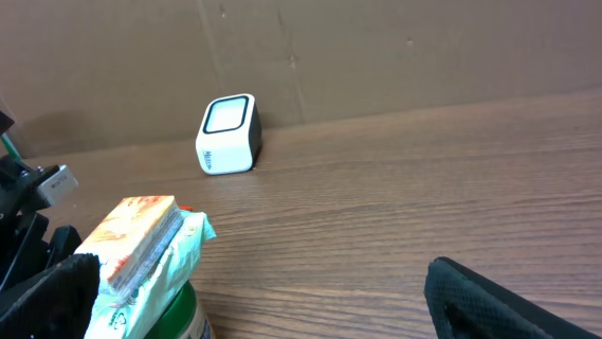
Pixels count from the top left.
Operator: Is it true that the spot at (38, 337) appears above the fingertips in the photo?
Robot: no
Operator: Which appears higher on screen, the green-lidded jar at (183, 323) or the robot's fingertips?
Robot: the robot's fingertips
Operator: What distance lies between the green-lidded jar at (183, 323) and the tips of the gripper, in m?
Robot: 0.17 m
